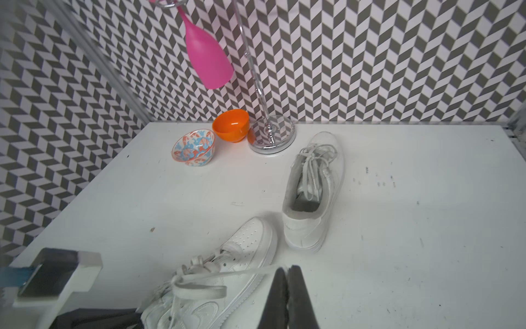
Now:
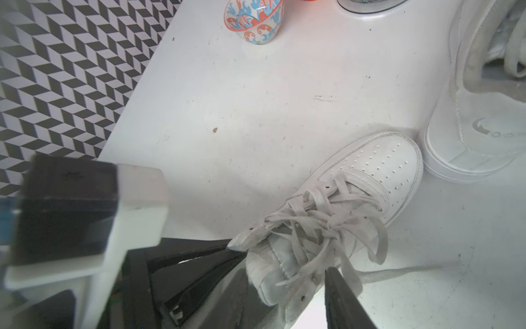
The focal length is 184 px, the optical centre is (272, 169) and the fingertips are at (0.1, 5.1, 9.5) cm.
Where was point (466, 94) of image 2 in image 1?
[282, 211]
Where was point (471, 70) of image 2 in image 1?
[286, 199]
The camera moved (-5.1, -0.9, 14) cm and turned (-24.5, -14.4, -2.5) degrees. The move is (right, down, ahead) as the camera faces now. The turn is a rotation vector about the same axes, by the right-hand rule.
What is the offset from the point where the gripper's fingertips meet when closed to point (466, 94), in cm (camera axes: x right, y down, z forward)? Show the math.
Same point in image 1: (282, 211)
Lens distortion: small
Without the rotation = (282, 211) rotated by (24.5, 14.4, 2.5) degrees = (330, 132)
Shift in x = 330 − 466 = -136 px
Pixels from centre = 330 − 272 = 58 px
Depth = (focal length × move right − pixels from centre × move ahead) ÷ shift = (184 × (-5.1) − 58 × 14) ÷ (-136) = (-938.4 − 812) ÷ (-136) = -1750.4 ÷ (-136) = 12.9 cm
Right of the camera ≈ 13.6 cm
Down from the camera ≈ -5.0 cm
Offset = (right, down, depth) − fingertips = (13.6, -5.0, 12.9) − (0.1, 5.1, 9.5) = (13.5, -10.1, 3.4) cm
If I closed now, would that point be between the fingertips? no
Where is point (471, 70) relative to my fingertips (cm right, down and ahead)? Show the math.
Same point in image 1: (286, 199)
Lens distortion: small
Without the rotation = (286, 199) rotated by (24.5, 14.4, 2.5) degrees = (336, 120)
Shift in x = 336 − 471 = -135 px
Pixels from centre = 336 − 272 = 64 px
Depth = (focal length × move right − pixels from centre × move ahead) ÷ shift = (184 × (-5.1) − 64 × 14) ÷ (-135) = (-938.4 − 896) ÷ (-135) = -1834.4 ÷ (-135) = 13.6 cm
Right of the camera ≈ 14.7 cm
Down from the camera ≈ -6.9 cm
Offset = (right, down, depth) − fingertips = (14.7, -6.9, 13.6) − (0.1, 5.1, 9.5) = (14.6, -12.0, 4.1) cm
If I closed now, would that point be between the fingertips? no
